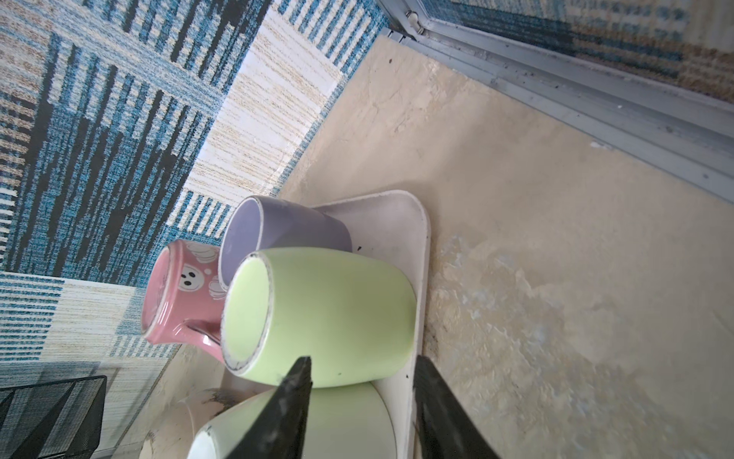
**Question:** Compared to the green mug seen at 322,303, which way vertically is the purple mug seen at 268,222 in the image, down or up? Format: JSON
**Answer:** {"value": "up"}

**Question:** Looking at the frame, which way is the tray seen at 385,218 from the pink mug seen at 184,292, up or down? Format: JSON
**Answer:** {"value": "up"}

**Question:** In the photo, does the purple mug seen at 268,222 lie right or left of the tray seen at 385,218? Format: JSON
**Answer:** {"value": "left"}

